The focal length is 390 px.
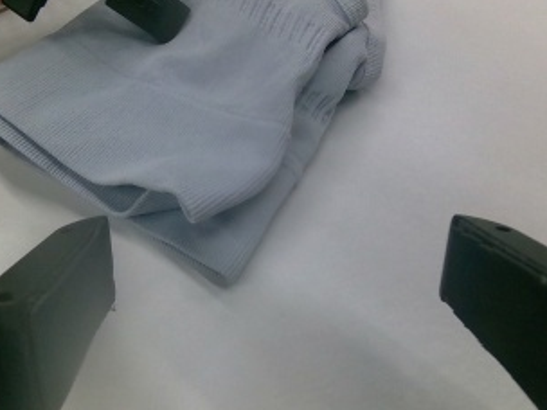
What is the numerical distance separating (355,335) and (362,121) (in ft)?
0.35

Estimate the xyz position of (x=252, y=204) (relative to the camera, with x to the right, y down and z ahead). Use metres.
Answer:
(-0.009, 0.000, 0.163)

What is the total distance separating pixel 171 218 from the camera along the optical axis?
160 millimetres

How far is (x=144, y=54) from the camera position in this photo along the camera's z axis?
19.5cm

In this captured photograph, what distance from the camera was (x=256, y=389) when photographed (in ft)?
0.41

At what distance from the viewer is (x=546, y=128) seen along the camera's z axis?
190 millimetres

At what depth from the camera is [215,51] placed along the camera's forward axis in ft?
0.62

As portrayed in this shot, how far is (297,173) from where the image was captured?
0.18 meters

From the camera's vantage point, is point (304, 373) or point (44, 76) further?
point (44, 76)

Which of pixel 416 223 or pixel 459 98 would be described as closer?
pixel 416 223

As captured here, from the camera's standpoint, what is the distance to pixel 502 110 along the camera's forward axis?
0.20 m

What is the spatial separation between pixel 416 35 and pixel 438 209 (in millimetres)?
128

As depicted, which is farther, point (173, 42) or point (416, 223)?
point (173, 42)

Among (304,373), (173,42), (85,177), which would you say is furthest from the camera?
(173,42)

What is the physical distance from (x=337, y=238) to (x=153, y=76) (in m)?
0.12

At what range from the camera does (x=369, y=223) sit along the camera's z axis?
16.2 cm

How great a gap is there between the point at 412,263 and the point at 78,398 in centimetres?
12.8

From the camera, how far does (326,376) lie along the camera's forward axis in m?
0.13

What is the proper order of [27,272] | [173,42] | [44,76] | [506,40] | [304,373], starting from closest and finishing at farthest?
[27,272] < [304,373] < [44,76] < [173,42] < [506,40]

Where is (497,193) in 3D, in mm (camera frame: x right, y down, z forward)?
(92, -5, 169)

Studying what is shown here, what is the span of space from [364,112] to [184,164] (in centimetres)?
9.9

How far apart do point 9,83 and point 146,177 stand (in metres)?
0.09

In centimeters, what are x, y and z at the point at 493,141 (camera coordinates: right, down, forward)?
(10.0, -2.9, 18.7)
